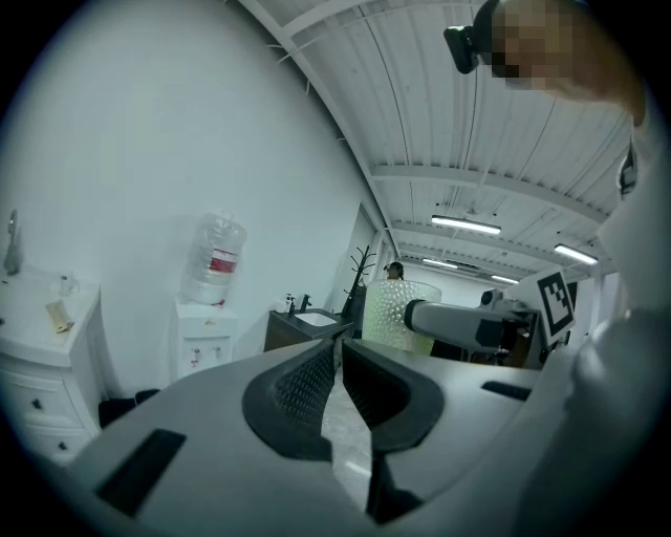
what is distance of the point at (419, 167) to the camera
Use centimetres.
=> 179.4 centimetres
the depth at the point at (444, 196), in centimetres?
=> 226.4 centimetres
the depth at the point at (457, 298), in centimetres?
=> 447.8 centimetres
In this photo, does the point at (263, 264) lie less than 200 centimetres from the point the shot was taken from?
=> yes
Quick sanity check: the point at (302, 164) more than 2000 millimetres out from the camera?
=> no
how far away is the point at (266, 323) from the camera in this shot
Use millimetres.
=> 1293 millimetres
